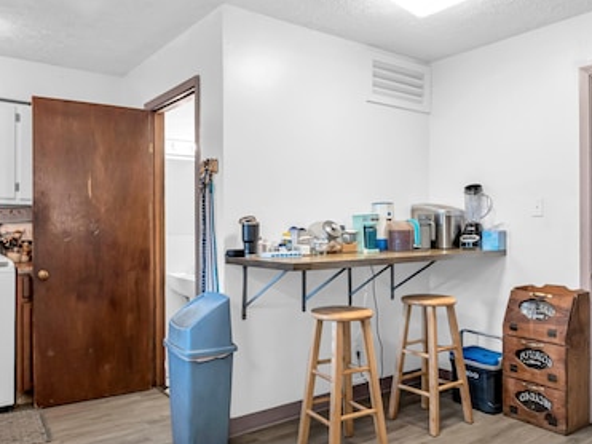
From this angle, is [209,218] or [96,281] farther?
[96,281]

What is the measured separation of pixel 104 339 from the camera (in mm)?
3883

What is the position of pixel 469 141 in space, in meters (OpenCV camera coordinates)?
(1.32, -0.61, 4.06)

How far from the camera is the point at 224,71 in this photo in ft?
10.5

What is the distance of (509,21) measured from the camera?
3.52 m

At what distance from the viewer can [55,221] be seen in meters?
3.72

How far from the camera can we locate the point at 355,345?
3.77m

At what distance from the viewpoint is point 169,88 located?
3.85m

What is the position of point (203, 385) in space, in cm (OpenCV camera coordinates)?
(-48, 85, 271)

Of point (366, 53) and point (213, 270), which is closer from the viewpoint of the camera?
point (213, 270)

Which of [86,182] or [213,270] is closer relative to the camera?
[213,270]

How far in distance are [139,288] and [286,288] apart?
4.36 ft

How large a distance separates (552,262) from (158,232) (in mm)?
2865

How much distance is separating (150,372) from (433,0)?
10.6ft

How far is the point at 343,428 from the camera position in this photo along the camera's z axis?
3.12 m

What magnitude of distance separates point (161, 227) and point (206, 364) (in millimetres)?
1729

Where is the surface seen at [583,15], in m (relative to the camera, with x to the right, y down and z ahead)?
(1.82, -1.30, 3.42)

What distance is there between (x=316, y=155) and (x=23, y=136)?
238cm

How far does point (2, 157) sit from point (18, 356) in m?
1.53

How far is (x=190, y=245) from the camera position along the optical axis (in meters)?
4.61

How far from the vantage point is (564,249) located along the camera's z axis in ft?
11.3
